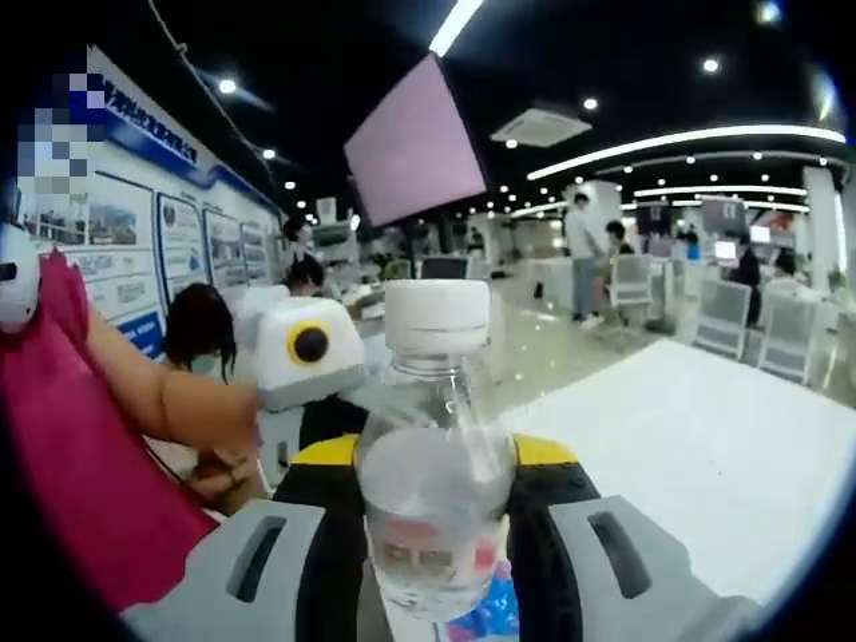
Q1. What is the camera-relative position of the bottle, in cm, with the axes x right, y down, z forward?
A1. 0.1, 4.1, 7.5

